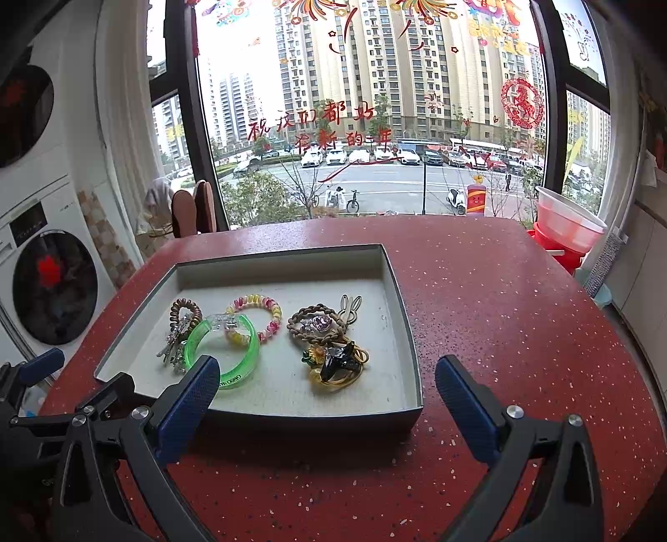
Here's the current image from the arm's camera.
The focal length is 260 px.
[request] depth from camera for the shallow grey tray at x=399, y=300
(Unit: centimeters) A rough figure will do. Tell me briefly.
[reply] The range from the camera to the shallow grey tray at x=399, y=300 is 22 cm.
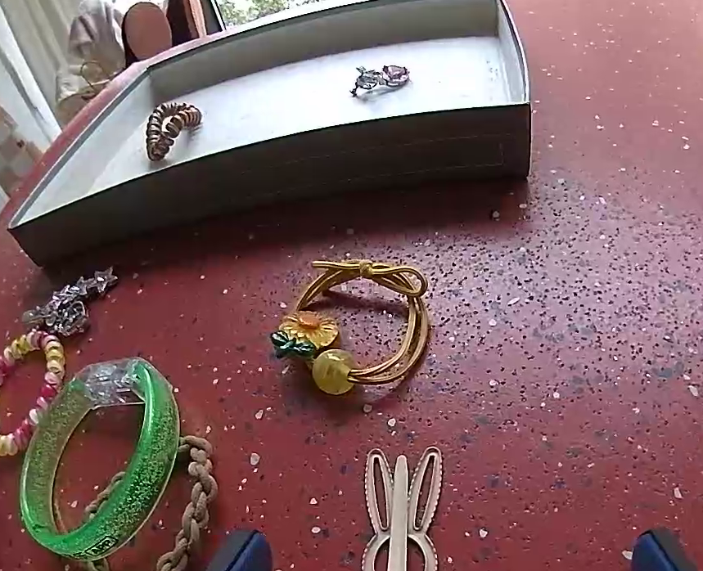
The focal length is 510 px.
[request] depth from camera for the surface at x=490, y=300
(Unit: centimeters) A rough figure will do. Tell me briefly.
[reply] The range from the camera to the surface at x=490, y=300 is 16 cm.
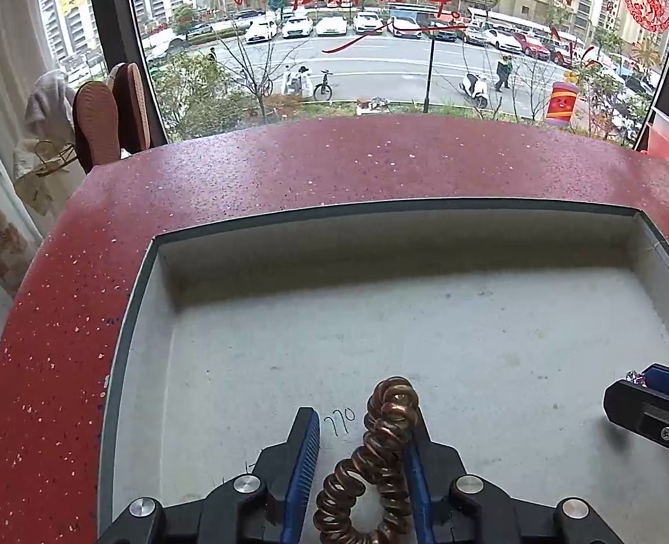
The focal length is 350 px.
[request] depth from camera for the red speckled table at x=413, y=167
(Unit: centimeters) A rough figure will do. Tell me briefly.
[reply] The range from the camera to the red speckled table at x=413, y=167 is 24 cm.
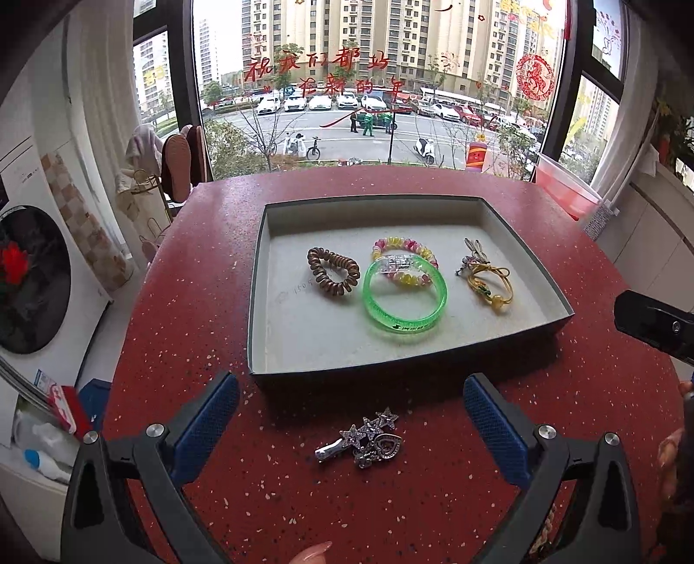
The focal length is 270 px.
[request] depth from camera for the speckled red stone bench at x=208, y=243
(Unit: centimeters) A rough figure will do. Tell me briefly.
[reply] The range from the camera to the speckled red stone bench at x=208, y=243 is 29 cm.
